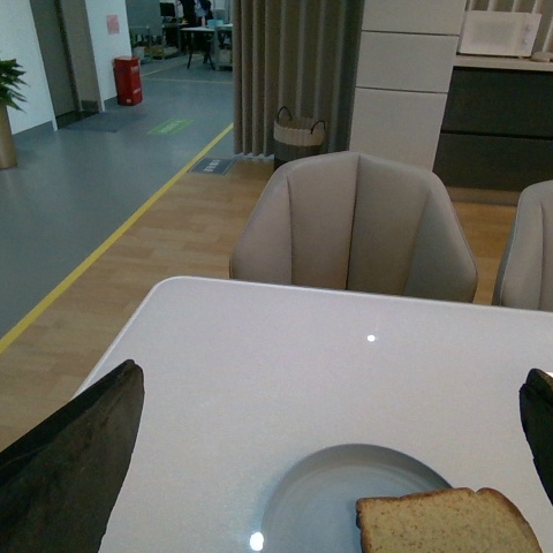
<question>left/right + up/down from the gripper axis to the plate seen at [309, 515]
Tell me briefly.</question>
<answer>Shift 1.2 centimetres right and 33.9 centimetres down.</answer>
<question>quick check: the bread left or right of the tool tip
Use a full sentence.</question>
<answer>Horizontally, the bread is offset from the gripper to the right.</answer>
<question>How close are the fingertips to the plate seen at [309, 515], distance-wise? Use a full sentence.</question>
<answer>The distance separating the plate seen at [309, 515] from the fingertips is 38.8 centimetres.</answer>
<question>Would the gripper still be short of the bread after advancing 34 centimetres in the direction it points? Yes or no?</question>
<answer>No</answer>
